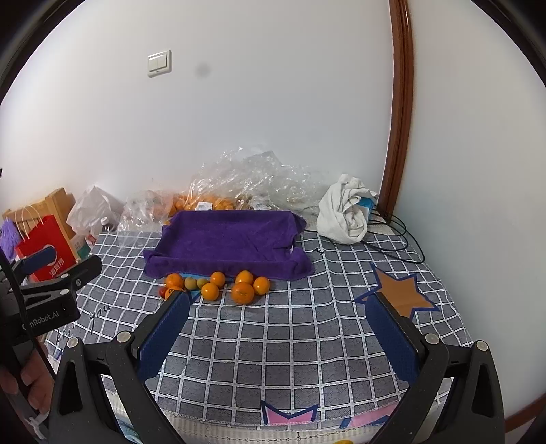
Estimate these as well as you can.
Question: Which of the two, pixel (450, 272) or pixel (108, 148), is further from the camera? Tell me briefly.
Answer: As for pixel (450, 272) and pixel (108, 148), the farther away is pixel (108, 148).

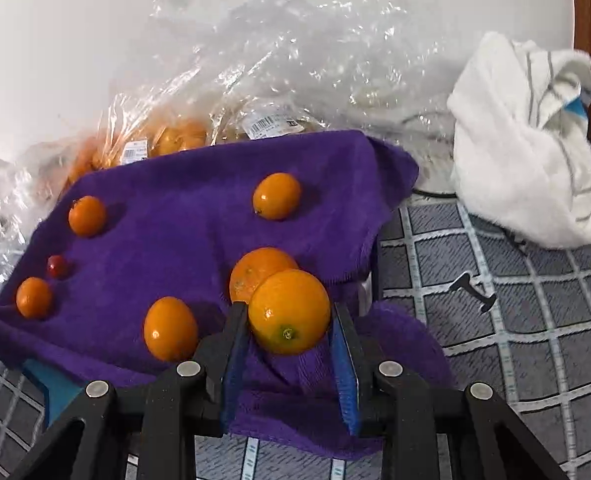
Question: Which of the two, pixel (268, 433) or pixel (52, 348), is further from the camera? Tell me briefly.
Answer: As for pixel (268, 433) and pixel (52, 348), the farther away is pixel (52, 348).

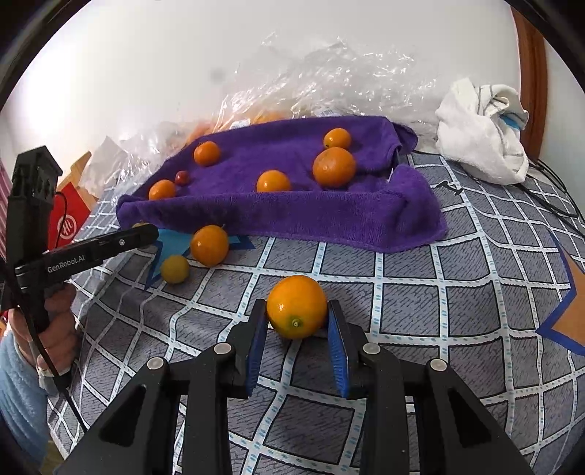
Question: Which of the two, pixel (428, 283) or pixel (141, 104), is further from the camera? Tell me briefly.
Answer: As for pixel (428, 283) and pixel (141, 104), the farther away is pixel (141, 104).

